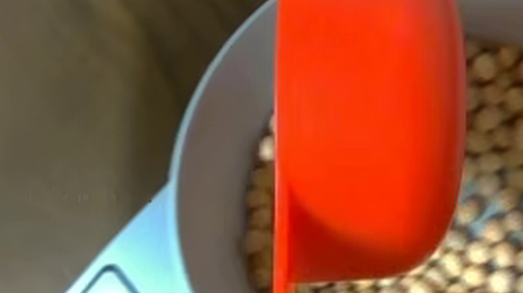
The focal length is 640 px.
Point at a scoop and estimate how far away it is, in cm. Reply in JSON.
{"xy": [370, 52], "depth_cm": 9.3}
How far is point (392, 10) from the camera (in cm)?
9.5
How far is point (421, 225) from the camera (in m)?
0.10
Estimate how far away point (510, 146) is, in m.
0.17
